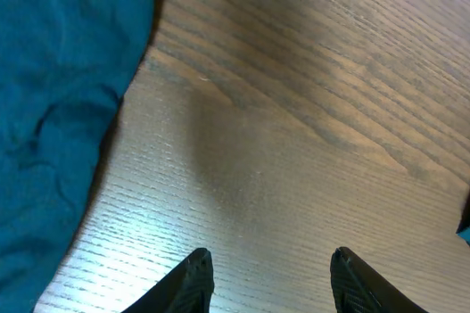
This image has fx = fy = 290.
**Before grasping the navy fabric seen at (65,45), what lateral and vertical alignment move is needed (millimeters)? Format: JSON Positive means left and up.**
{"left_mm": 113, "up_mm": 60}

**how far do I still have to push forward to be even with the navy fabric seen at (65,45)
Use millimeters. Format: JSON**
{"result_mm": 98}

